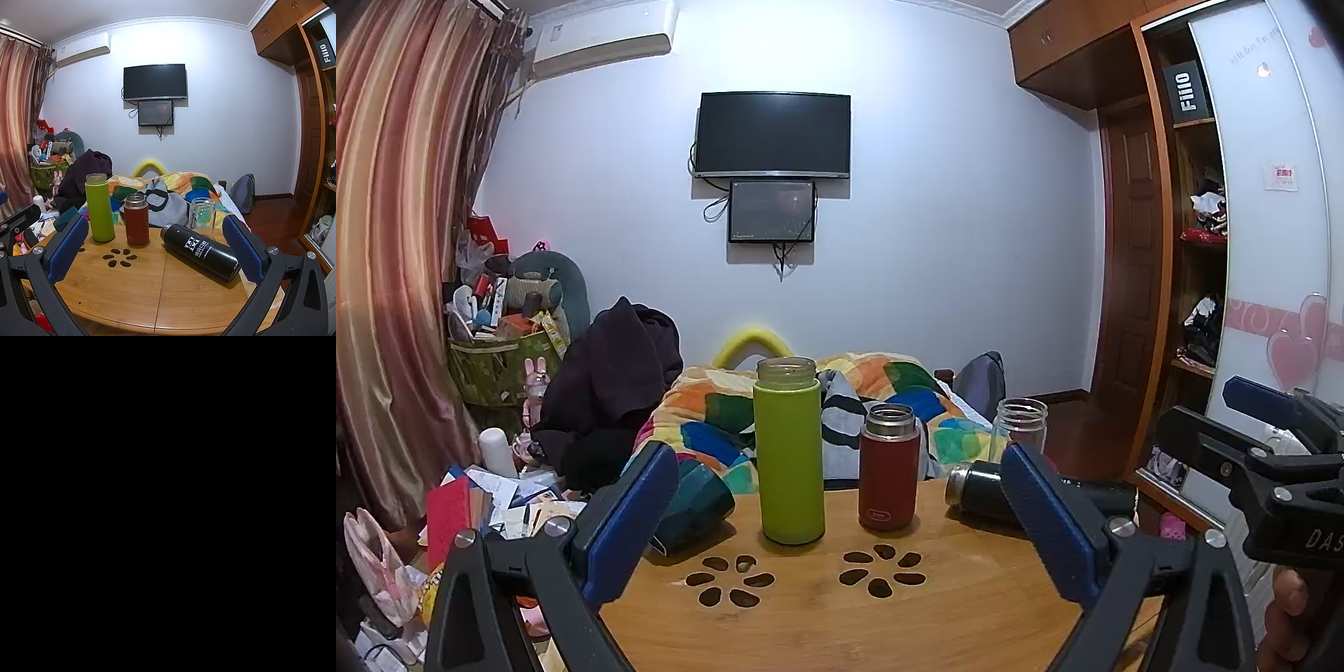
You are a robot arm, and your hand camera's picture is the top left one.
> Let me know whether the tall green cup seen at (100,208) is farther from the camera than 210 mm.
Yes
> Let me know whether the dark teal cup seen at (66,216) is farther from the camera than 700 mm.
No
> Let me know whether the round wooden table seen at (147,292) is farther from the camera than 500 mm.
No
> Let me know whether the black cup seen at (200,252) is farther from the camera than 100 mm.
Yes
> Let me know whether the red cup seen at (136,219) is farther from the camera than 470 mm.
No
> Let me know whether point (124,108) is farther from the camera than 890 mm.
Yes
